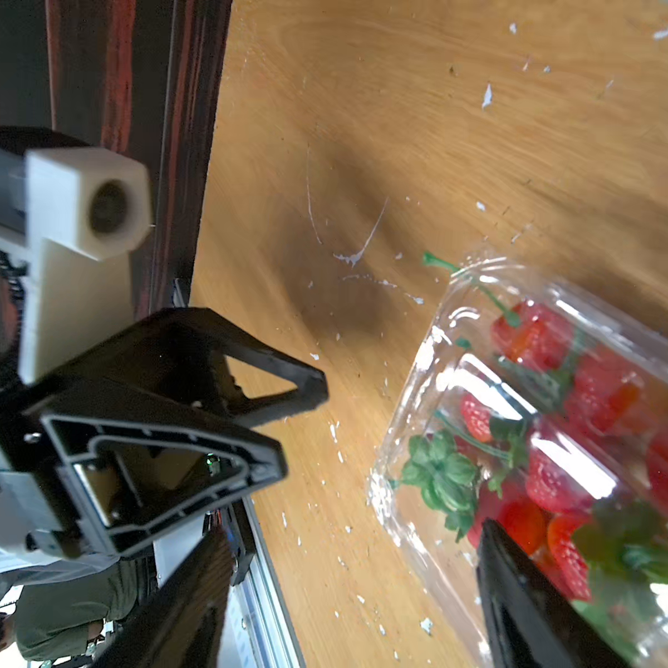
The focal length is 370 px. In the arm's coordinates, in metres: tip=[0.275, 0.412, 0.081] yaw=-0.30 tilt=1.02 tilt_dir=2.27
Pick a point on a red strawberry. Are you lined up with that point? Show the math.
Red strawberry: pixel (477, 413)
Where the gripper would land, going straight down: (477, 492)
Error right in the image ≈ -0.004 m
Error up in the image ≈ 0.024 m
Image right, in the arm's axes = (cos(yaw), sin(yaw)) = (cos(-0.30), sin(-0.30)) = (0.955, -0.296)
Image up, in the arm's axes = (-sin(yaw), cos(yaw)) = (0.296, 0.955)
Move = error right * image right + error up * image up = -0.004 * (0.955, -0.296) + 0.024 * (0.296, 0.955) = (0.003, 0.024) m
Goal = tip + move = (0.275, 0.412) + (0.003, 0.024) = (0.278, 0.436) m
Distance to move = sqrt(0.003^2 + 0.024^2) = 0.024 m
Lined up (within 0.02 m)? 0.024 >= 0.02, so no
